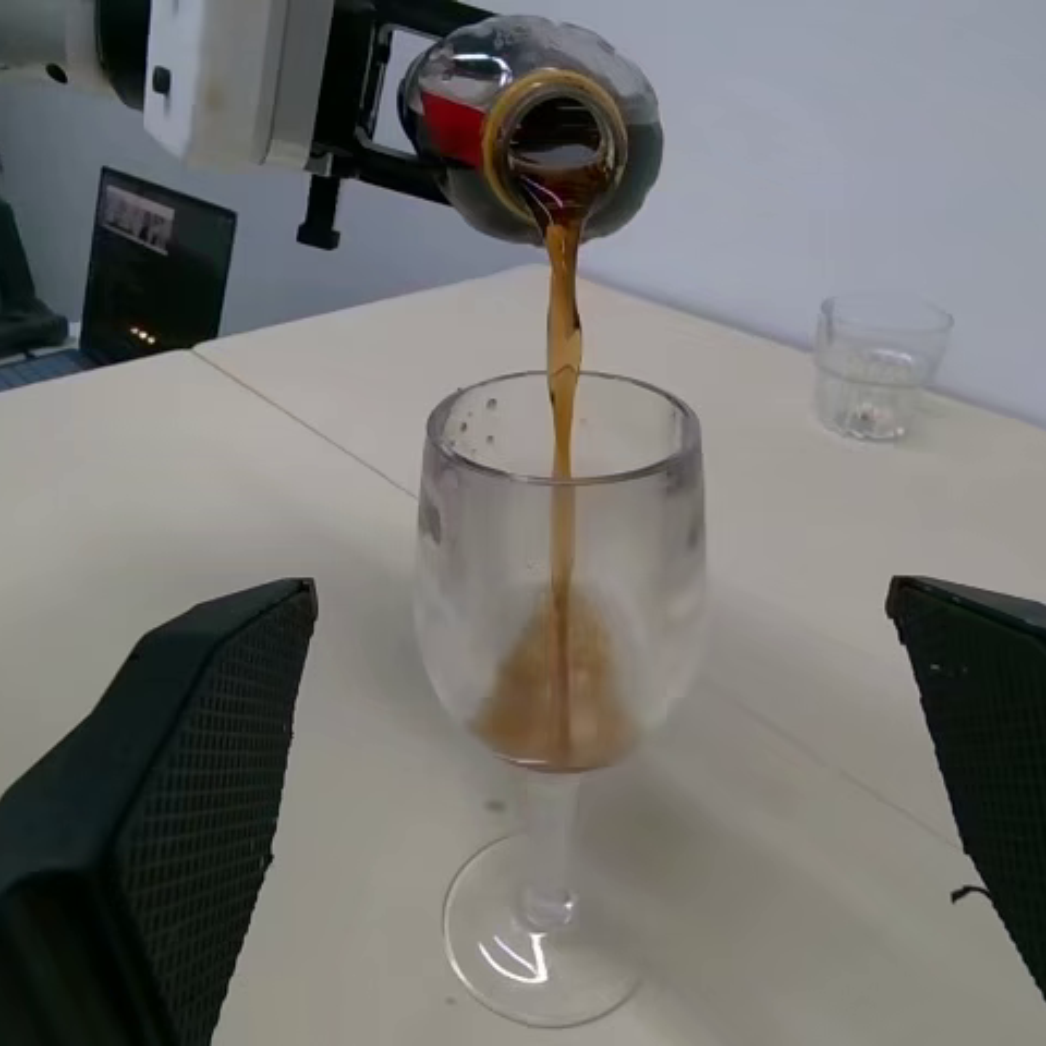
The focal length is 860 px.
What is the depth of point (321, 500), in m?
0.466
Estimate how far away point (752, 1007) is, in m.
0.235
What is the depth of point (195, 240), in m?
0.869
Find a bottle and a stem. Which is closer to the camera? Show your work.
Bottle: at (515, 86), depth ≈ 16.4 cm
Stem: at (558, 822), depth ≈ 27.0 cm
Depths: 16.4 < 27.0
Answer: bottle
